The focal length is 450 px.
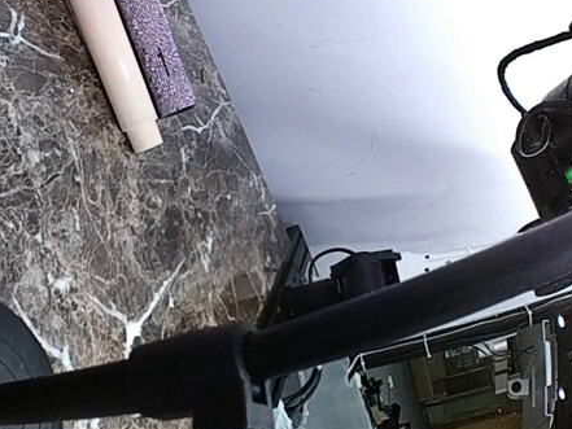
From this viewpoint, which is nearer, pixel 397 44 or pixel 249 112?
pixel 397 44

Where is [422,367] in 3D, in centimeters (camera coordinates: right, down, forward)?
(166.6, 180.5, 497.4)

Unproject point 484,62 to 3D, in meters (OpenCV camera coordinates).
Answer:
(0.316, -0.238, 0.631)

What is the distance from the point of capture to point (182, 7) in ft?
1.846

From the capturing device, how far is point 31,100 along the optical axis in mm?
249

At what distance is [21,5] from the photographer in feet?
0.838

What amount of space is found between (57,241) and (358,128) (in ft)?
1.792

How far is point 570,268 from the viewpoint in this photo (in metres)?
0.085

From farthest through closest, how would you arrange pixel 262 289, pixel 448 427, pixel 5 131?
pixel 448 427 → pixel 262 289 → pixel 5 131

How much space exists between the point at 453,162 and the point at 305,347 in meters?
0.669

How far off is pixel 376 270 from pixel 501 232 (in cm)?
34.7

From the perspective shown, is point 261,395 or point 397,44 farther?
point 397,44

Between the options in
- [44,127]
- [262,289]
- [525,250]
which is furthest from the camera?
[262,289]

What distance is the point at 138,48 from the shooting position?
389 millimetres

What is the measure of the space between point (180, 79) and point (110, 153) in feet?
0.386

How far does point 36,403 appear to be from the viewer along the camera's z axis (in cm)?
11.4

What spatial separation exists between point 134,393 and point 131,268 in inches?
8.57

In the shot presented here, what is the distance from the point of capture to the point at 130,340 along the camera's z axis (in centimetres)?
27.7

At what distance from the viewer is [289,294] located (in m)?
0.559

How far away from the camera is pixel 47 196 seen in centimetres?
24.2

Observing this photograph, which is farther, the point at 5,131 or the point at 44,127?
the point at 44,127

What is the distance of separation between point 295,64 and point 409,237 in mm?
346

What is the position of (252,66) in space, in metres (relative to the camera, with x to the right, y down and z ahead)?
(-0.051, -0.238, 0.689)
